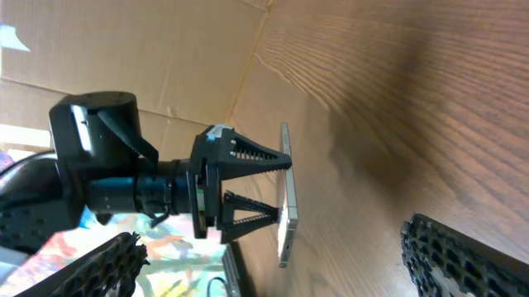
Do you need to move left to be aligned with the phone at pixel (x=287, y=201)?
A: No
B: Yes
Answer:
A
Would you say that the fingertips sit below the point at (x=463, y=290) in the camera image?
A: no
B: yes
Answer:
A
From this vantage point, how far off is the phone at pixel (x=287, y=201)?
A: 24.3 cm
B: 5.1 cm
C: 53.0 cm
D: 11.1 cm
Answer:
A
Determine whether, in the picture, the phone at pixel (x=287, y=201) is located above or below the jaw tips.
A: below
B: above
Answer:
B
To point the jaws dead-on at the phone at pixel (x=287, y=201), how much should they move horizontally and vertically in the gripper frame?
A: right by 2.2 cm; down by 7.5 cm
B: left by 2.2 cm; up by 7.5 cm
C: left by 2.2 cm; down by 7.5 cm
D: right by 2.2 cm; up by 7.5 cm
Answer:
A
